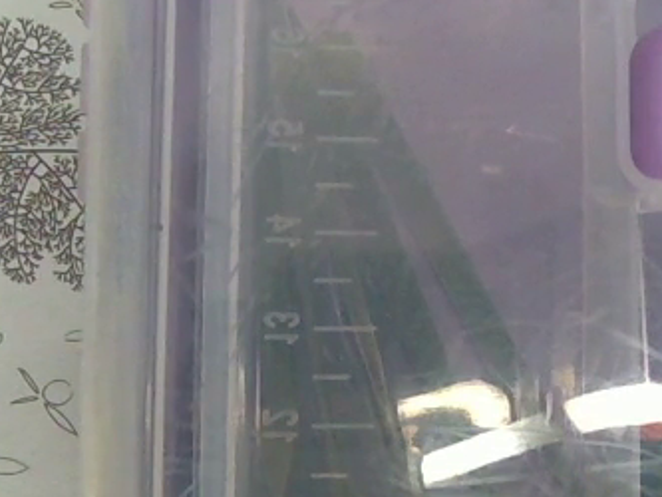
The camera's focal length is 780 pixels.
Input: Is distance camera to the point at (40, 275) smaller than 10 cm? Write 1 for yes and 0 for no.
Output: 0
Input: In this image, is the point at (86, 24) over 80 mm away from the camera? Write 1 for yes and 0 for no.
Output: 1
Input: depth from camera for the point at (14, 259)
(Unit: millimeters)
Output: approx. 199 mm
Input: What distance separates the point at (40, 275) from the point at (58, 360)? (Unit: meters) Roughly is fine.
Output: approx. 0.02 m
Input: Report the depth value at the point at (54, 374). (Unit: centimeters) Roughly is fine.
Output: approx. 20 cm
